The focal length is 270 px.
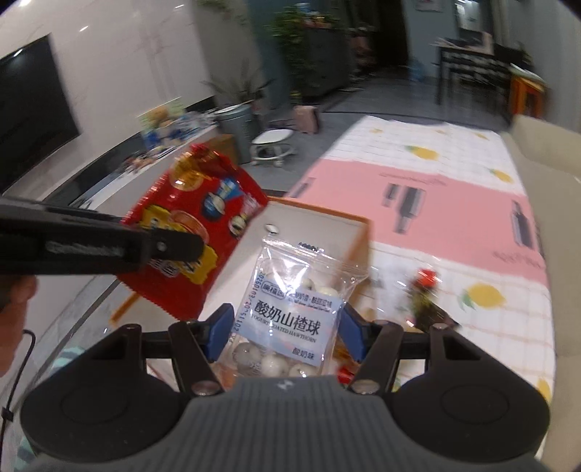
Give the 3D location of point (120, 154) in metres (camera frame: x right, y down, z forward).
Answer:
(-1.083, -0.591, 1.468)

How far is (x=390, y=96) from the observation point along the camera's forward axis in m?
2.878

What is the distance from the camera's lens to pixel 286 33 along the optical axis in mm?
2266

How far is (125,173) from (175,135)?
0.418 metres

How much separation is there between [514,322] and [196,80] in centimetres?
228.9

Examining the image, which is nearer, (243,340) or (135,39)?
(243,340)

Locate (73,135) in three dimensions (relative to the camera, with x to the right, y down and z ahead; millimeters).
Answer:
(-1164, -601, 1060)

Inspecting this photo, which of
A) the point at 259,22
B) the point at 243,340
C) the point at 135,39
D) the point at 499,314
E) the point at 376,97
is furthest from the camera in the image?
the point at 376,97

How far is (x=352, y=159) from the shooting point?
0.744 meters

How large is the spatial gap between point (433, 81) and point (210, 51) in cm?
355.7

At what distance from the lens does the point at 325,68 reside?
2.821 m

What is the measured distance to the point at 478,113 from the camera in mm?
2188

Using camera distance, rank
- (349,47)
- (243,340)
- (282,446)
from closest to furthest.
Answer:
(282,446), (243,340), (349,47)

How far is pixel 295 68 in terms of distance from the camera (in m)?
2.623

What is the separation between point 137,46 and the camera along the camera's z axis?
4.105 ft

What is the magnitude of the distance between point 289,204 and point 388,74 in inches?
204.30

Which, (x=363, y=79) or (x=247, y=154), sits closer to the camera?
(x=247, y=154)

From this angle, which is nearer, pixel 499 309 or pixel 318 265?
pixel 318 265

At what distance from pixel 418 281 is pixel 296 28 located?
305.0 cm

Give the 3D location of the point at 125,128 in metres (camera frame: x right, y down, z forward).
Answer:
(-1.039, -0.757, 1.428)

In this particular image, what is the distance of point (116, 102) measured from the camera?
1304 mm

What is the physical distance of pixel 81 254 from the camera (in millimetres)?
88

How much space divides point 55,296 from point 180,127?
52.22 inches
